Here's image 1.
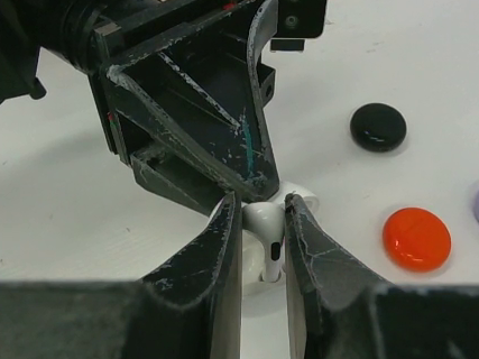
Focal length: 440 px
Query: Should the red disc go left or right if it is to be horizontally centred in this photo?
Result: left
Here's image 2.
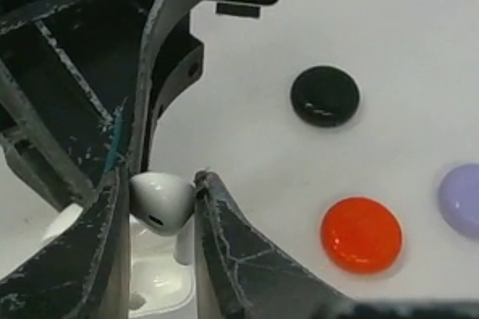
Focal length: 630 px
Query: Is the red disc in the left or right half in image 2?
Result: right
